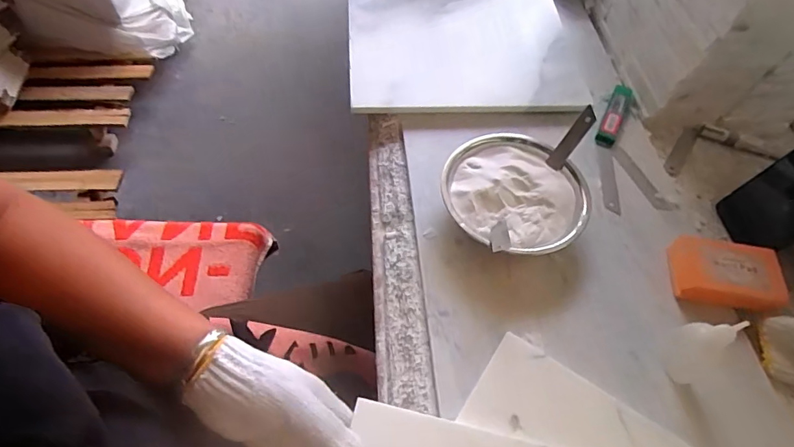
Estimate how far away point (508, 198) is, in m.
0.490
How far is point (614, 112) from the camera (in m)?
0.604
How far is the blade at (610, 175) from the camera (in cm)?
56.9
